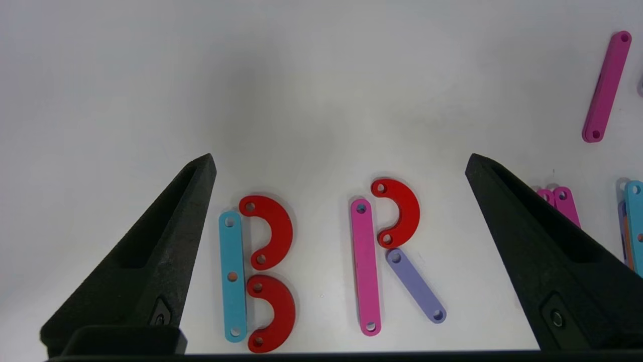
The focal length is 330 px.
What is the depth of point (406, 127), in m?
0.331
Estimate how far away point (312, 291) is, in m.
0.314
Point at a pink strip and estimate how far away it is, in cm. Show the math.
Location: (360, 206)
Edge pixels: (360, 198), (371, 336)
Span in the image = √((371 - 360)² + (336 - 198)²) = 138 px
Actual span ≈ 13.2 cm
Distance = focal length · actual span / span in the image = 330 · 13.2 / 138 = 31.6 cm
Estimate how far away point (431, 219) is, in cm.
32.7
